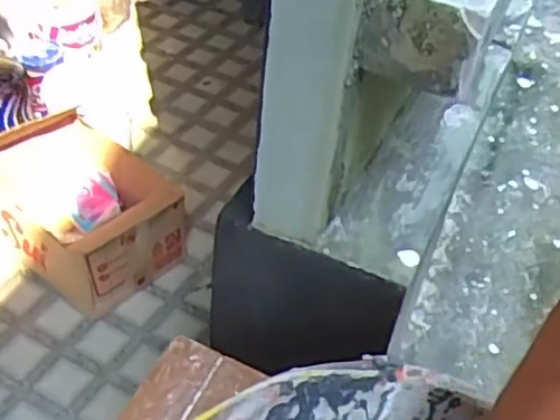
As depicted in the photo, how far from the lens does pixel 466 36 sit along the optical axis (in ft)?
1.774

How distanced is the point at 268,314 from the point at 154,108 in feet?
3.642

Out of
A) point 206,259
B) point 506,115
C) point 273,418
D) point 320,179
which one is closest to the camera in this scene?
point 273,418

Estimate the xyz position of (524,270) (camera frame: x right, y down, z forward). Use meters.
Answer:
(0.511, 0.127, 1.493)

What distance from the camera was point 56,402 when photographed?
1.195 metres

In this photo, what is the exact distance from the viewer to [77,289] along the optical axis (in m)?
1.308

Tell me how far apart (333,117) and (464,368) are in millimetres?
802

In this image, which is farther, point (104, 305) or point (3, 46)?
point (3, 46)

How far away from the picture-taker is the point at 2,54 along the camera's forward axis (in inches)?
64.74

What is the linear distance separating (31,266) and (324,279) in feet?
2.677

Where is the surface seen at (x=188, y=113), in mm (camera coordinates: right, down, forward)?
(-231, -243, 1787)

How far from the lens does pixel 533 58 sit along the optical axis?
214.3 centimetres

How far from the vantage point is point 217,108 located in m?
1.803

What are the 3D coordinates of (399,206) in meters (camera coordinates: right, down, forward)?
(0.131, -0.004, 0.780)

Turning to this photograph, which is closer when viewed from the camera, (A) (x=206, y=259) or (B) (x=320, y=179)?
(B) (x=320, y=179)

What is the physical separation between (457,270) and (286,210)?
827mm

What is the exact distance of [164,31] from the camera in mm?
2052

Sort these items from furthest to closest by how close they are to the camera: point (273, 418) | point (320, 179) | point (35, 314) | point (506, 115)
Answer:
point (506, 115) > point (35, 314) > point (320, 179) > point (273, 418)

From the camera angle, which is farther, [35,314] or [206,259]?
[206,259]

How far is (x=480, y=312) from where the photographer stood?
4.520 feet

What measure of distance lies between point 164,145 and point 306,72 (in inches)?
45.89

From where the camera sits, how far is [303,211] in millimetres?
704

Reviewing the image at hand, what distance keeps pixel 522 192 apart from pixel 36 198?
1090 millimetres
